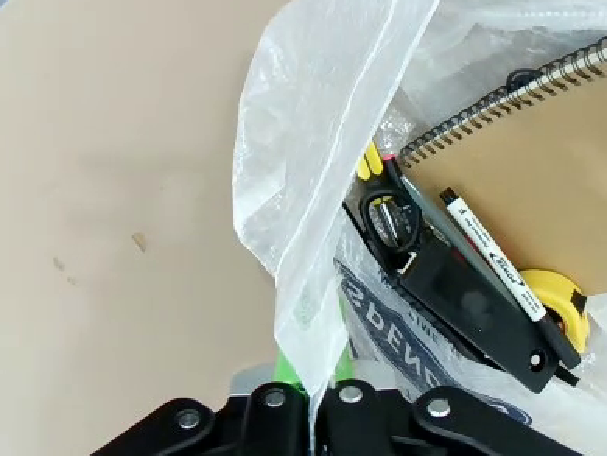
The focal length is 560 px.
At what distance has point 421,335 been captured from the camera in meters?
0.306

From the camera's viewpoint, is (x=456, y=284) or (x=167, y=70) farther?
(x=167, y=70)

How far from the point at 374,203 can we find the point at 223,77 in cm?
12.4

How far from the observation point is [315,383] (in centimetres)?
11.8

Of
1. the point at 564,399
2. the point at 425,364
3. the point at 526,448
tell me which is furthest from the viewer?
the point at 564,399

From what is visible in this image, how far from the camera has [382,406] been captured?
0.357ft

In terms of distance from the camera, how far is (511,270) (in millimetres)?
315

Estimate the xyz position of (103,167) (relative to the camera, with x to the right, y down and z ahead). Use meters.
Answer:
(-0.130, -0.038, 0.350)

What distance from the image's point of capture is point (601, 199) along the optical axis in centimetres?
24.9

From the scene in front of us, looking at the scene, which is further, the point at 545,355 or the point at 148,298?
the point at 148,298

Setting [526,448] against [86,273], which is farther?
[86,273]

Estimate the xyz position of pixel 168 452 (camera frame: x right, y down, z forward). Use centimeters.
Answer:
(-2.5, 4.1, 9.6)

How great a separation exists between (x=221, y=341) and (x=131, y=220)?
9.8cm

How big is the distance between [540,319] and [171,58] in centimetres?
28.1

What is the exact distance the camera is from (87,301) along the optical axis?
0.359 m

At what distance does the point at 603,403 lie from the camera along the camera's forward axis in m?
0.326

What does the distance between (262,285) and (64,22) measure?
22.0cm

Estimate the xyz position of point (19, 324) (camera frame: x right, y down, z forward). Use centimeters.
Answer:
(-19.8, 7.0, 35.8)

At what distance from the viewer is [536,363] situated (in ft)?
1.049

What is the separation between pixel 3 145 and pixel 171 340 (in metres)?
0.174

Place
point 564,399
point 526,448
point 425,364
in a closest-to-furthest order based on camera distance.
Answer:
point 526,448, point 425,364, point 564,399

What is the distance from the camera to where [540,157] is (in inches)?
10.14

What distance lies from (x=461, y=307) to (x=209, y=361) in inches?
6.62
